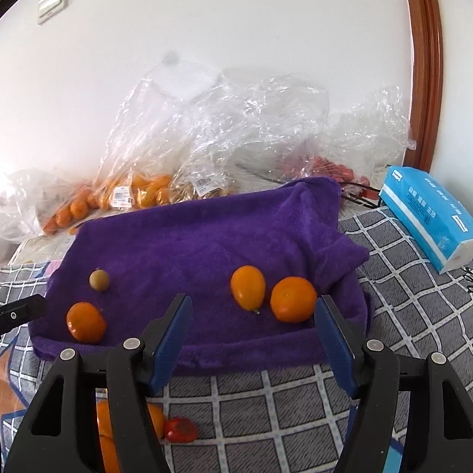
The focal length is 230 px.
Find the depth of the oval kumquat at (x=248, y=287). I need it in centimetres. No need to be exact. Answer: ~20 cm.
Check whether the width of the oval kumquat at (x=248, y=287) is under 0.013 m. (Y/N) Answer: N.
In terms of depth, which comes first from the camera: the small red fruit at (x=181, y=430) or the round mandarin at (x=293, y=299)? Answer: The small red fruit.
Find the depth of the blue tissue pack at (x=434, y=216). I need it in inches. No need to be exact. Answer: ~8 in.
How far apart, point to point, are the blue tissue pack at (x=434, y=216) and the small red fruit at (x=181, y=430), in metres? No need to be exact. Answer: ~0.32 m.
